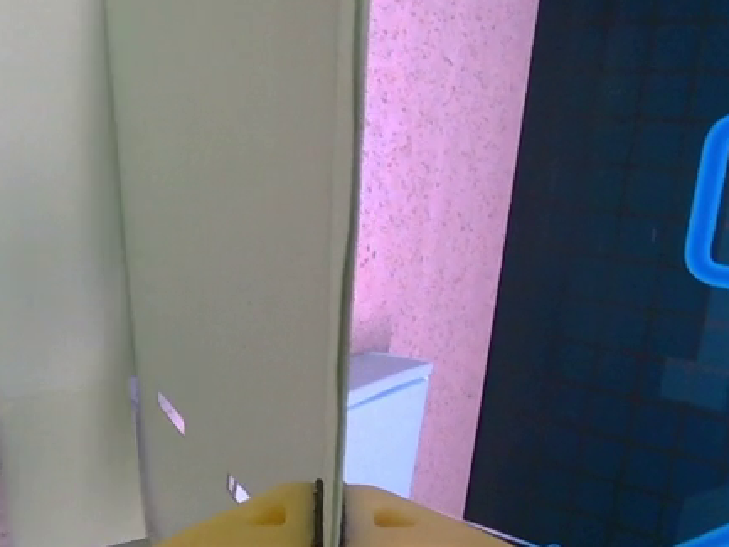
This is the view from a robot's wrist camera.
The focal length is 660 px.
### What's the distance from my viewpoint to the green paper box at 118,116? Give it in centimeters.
Roughly 17.2 cm.

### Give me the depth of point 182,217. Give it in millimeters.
Estimated at 146 mm.

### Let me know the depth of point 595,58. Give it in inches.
Point 595,58 sits about 21.5 in away.

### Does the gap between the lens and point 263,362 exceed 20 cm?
nope

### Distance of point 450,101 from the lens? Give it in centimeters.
Close to 42.5 cm.

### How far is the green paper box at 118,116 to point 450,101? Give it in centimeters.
Around 28.8 cm, point to point.

